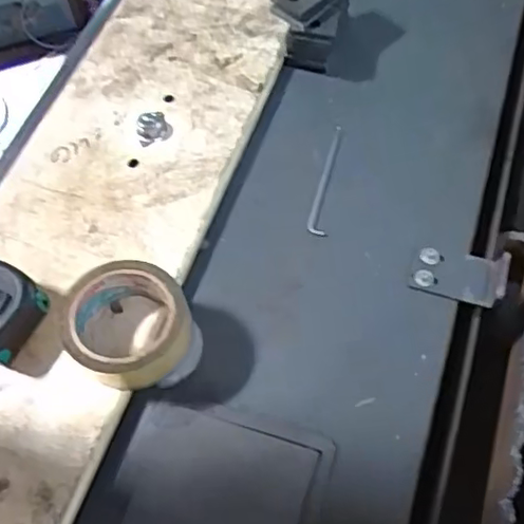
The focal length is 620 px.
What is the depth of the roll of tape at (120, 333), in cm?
52.1
